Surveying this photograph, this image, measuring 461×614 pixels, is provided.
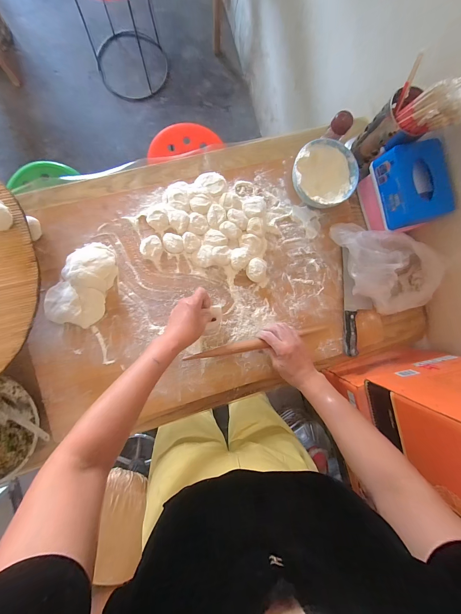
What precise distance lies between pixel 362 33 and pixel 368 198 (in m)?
0.434

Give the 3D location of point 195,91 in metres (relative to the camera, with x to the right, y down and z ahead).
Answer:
(-0.194, -1.188, 1.434)

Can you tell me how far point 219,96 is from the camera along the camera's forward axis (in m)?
1.458

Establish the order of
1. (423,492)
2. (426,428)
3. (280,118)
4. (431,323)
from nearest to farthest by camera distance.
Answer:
(423,492) < (426,428) < (431,323) < (280,118)

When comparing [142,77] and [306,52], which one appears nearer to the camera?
[306,52]

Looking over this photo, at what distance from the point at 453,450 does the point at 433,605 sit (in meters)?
0.180

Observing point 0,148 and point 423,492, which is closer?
point 423,492

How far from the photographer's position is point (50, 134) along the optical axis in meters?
1.315

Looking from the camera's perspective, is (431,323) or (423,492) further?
(431,323)

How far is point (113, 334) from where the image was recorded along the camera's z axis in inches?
22.62

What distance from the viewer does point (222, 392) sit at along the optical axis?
0.604m

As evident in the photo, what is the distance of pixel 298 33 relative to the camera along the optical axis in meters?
0.870

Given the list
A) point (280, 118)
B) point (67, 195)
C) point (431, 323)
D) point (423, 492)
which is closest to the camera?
point (423, 492)

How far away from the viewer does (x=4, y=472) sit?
1.728ft

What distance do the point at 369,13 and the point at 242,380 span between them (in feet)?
3.080

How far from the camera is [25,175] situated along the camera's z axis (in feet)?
2.707

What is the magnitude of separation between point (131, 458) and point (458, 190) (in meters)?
1.397

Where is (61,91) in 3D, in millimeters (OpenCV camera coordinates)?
(-836, -1067, 1293)

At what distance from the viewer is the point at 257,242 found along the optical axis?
1.997ft

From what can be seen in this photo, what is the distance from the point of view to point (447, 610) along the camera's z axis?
24.2 centimetres

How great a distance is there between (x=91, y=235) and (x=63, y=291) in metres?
0.136

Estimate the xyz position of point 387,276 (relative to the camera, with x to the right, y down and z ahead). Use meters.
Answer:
(0.364, -0.070, 0.605)

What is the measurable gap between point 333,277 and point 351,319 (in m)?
0.108
